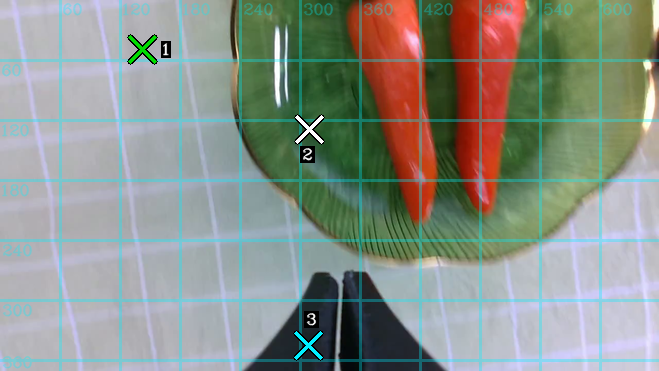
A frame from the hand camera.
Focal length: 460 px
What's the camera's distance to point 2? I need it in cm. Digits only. 29.8
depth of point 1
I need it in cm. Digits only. 28.9
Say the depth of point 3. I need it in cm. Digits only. 8.1
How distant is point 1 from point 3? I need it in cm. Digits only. 26.3
